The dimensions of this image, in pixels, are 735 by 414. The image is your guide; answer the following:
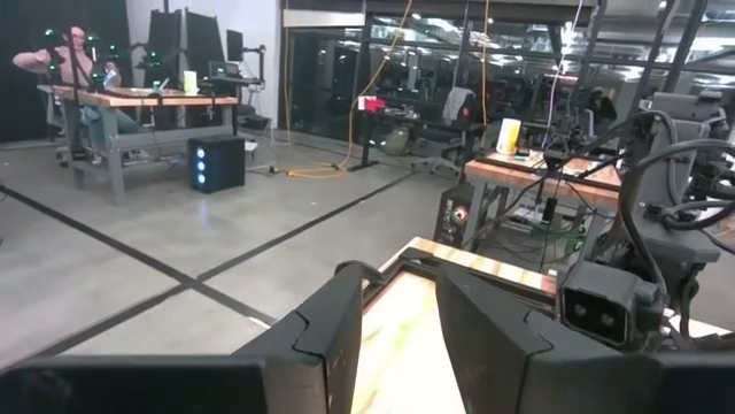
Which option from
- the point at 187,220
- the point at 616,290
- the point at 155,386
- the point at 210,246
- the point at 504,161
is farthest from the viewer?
the point at 187,220

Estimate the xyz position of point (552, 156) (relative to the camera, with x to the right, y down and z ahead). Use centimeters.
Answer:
(84.7, -24.8, 171.4)

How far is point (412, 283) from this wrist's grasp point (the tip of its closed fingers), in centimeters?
66.0

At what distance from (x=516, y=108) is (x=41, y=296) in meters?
4.554

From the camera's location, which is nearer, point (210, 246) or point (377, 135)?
point (210, 246)

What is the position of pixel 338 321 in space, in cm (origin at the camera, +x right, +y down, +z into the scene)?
(-0.6, 2.0, 6.9)

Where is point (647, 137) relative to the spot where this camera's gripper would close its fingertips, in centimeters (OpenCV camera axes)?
(30.4, -10.2, 30.8)

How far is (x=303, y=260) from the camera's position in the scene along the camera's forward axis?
2.537 metres

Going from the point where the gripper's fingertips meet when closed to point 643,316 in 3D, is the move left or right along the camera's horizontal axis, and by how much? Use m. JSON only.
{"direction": "right", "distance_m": 0.190}

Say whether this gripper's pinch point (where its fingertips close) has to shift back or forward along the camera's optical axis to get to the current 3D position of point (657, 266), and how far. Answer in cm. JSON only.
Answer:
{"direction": "forward", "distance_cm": 18.5}

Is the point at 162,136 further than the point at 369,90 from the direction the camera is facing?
No

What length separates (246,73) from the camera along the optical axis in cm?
445.3

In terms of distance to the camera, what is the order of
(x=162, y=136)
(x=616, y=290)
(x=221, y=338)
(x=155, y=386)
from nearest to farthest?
(x=155, y=386) → (x=616, y=290) → (x=221, y=338) → (x=162, y=136)

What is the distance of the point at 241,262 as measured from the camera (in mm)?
2440

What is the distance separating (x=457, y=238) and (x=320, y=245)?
996mm

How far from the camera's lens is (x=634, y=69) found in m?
3.737

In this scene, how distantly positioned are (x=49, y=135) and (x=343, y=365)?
5627mm

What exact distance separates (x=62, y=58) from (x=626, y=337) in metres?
4.313

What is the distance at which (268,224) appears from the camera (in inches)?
119.21

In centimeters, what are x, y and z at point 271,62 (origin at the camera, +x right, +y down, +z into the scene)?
(-142.7, -214.8, 539.2)

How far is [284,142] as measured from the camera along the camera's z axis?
5.721 m

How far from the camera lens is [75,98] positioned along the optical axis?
2918 millimetres

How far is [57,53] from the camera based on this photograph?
320.8 centimetres

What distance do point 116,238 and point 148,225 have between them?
0.864 ft

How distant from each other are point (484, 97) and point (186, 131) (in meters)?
3.318

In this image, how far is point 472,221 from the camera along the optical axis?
6.776 feet
